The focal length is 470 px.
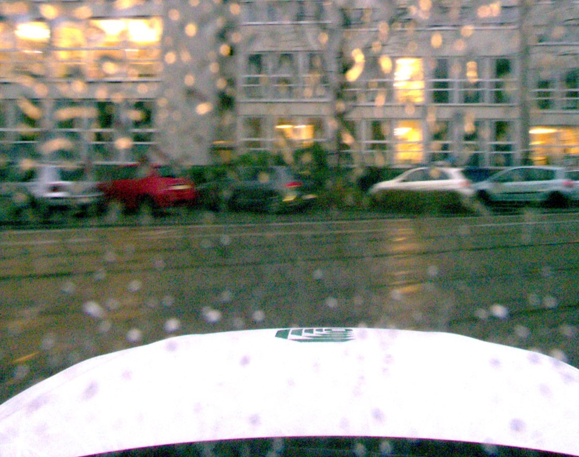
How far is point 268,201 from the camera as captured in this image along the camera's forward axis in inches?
568

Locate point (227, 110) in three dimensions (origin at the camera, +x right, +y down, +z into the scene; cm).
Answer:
(-424, -802, 3197)

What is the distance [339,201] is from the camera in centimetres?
1633

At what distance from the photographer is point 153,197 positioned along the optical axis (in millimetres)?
13486

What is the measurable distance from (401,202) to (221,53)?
20.5 metres

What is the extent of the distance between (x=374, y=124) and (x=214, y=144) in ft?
39.6

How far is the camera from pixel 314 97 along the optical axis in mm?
26786

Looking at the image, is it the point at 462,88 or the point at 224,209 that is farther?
the point at 462,88

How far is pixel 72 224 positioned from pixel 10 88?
1423cm

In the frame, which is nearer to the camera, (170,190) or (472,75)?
(170,190)

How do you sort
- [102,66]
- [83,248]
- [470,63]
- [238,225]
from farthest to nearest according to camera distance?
[470,63] > [102,66] > [238,225] > [83,248]

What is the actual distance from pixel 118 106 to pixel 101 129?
4.08 metres

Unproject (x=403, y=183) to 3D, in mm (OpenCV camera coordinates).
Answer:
(4244, -1659, 17305)

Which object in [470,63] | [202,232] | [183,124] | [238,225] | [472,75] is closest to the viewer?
[202,232]

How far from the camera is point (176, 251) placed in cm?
767

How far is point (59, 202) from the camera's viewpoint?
1225 cm

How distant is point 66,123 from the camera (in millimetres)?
22760

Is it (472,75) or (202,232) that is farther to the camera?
(472,75)

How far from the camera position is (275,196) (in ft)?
46.8

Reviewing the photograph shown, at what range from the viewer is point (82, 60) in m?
21.0

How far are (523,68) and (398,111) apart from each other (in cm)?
767

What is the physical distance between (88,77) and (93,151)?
3318mm

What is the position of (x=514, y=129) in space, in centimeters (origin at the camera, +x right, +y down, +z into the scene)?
(1324, -573, 2674)
